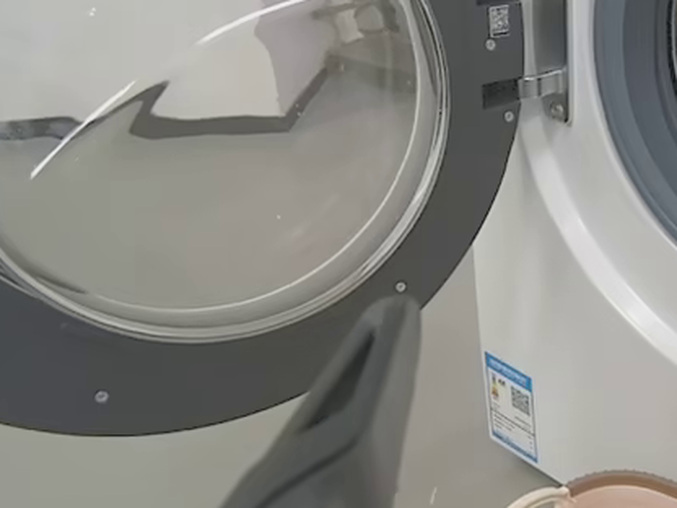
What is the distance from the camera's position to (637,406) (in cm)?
62.2

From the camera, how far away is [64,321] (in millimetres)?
507

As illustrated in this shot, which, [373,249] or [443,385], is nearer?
[373,249]

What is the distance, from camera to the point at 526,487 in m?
0.788

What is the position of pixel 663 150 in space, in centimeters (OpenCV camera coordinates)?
(22.9, -7.3, 54.5)

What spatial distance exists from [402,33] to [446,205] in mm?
133

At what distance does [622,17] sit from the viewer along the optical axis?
503mm

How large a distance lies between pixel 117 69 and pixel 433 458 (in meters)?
0.548

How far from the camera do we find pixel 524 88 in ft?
1.839

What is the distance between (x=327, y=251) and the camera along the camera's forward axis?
1.739 feet

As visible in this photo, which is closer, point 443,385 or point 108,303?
point 108,303

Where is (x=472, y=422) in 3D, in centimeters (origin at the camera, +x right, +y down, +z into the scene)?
(14.3, 18.3, 88.5)

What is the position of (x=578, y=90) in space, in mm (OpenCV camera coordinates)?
(170, -119, 562)

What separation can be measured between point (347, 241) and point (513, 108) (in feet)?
0.503

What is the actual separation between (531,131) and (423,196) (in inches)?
4.67

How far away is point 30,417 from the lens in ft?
1.721

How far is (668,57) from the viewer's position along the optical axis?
53.7 centimetres

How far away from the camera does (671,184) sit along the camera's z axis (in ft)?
1.766

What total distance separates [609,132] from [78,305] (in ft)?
1.155

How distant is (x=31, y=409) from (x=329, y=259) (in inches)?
7.29
